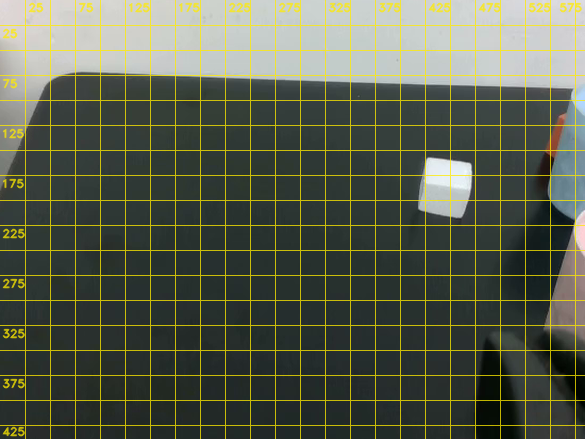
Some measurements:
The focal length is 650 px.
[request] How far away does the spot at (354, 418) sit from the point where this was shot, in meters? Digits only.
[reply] 0.35
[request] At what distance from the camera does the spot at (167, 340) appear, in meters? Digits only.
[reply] 0.38
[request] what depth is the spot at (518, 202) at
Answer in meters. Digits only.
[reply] 0.51
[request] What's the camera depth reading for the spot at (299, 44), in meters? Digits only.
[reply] 0.62
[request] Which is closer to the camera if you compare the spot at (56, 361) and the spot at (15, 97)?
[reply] spot at (56, 361)
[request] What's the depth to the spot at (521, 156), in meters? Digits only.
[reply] 0.56
